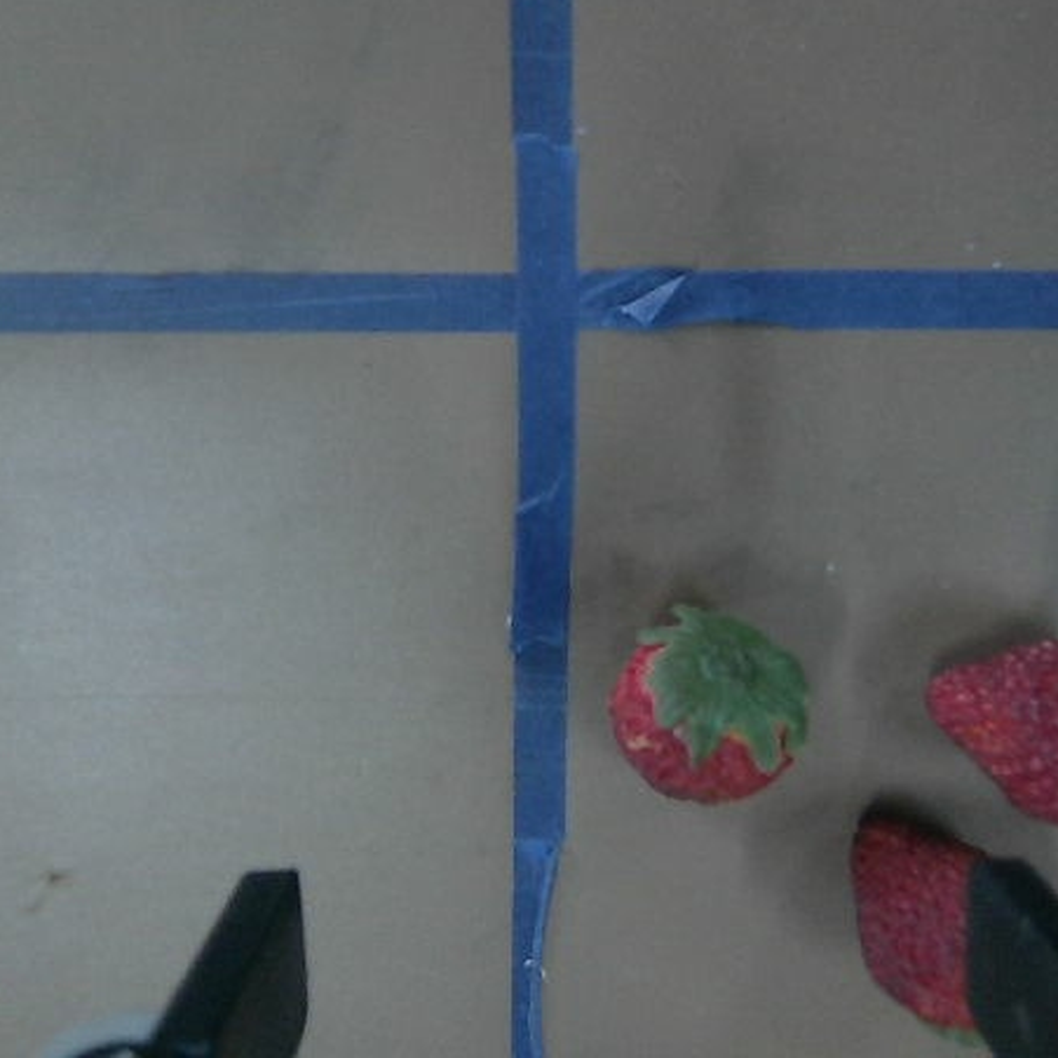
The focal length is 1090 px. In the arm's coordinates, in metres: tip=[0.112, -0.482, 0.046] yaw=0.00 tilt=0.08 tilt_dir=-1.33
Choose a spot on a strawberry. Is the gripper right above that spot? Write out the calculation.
Strawberry: at (707, 704)
Going straight down, the gripper lands at: (607, 758)
Error right in the image ≈ 0.014 m
Error up in the image ≈ 0.021 m
Image right, in the arm's axes = (cos(yaw), sin(yaw)) = (cos(0.00), sin(0.00)) = (1.000, 0.000)
Image up, in the arm's axes = (-sin(yaw), cos(yaw)) = (0.000, 1.000)
Move = error right * image right + error up * image up = 0.014 * (1.000, 0.000) + 0.021 * (0.000, 1.000) = (0.014, 0.021) m
Goal = tip + move = (0.112, -0.482) + (0.014, 0.021) = (0.126, -0.461) m
Length of the move = sqrt(0.014^2 + 0.021^2) = 0.025 m
Lined up (within 0.02 m)? 0.025 >= 0.02, so no
